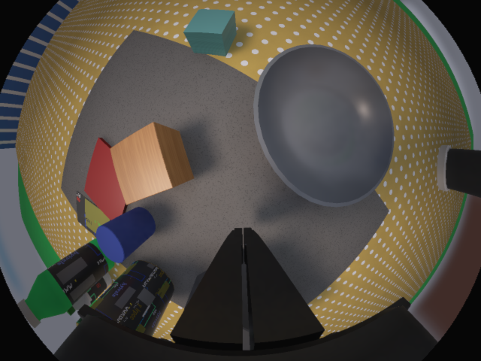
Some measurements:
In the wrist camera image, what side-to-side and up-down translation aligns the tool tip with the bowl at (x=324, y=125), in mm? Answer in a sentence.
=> To point right at the bowl at (x=324, y=125), I need to shift 73 mm to the right and 89 mm up.
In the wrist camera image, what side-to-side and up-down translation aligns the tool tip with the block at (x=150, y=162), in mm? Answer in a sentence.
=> To point right at the block at (x=150, y=162), I need to shift 60 mm to the left and 56 mm up.
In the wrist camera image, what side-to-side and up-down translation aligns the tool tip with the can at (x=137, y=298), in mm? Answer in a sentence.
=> To point right at the can at (x=137, y=298), I need to shift 98 mm to the left and 66 mm down.
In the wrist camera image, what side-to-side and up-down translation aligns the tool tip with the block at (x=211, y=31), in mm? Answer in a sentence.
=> To point right at the block at (x=211, y=31), I need to shift 25 mm to the left and 161 mm up.
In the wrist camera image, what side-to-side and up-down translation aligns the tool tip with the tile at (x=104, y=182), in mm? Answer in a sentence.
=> To point right at the tile at (x=104, y=182), I need to shift 156 mm to the left and 36 mm up.
